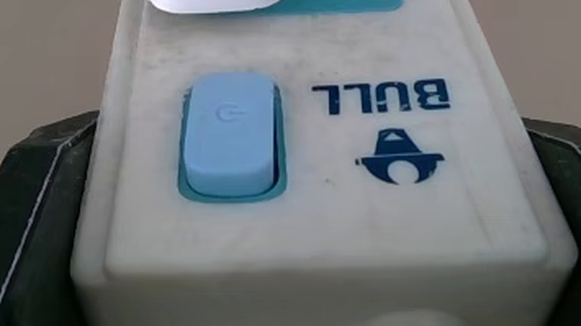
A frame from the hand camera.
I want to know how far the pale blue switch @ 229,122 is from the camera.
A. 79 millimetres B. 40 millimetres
A. 79 millimetres
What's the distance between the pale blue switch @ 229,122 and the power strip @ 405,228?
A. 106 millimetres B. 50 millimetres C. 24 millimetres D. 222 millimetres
C. 24 millimetres
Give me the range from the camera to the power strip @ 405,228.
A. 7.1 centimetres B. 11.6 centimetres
A. 7.1 centimetres
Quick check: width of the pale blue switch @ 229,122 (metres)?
0.011 metres
